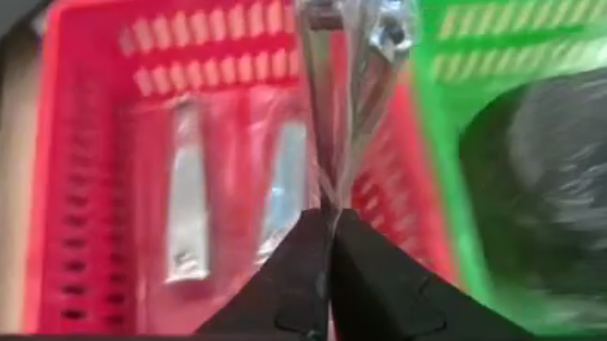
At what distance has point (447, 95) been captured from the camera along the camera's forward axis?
0.211m

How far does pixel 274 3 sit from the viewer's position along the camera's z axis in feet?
0.596

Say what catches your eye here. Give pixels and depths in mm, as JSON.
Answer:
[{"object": "red rectangular plastic tray", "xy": [100, 64], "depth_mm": 186}]

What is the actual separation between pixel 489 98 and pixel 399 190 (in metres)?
0.085

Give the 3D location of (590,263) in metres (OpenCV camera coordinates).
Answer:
(0.089, 0.029, 0.160)

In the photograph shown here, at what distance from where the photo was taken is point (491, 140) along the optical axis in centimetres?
18.5

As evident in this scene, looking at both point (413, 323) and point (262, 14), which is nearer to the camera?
point (413, 323)

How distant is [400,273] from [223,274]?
0.119 m

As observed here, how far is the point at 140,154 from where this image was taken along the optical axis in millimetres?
204

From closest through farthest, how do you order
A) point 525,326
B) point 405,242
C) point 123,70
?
1. point 405,242
2. point 525,326
3. point 123,70

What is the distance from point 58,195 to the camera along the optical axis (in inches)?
5.94

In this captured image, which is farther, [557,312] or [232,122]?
[232,122]

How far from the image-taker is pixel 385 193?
6.21 inches

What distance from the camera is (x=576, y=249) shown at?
0.162 metres

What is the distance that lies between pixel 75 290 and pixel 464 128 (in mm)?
153

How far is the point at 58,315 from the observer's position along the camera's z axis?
14.3cm

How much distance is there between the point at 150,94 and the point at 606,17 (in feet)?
0.587

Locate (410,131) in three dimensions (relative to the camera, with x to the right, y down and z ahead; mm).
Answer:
(31, -12, 150)
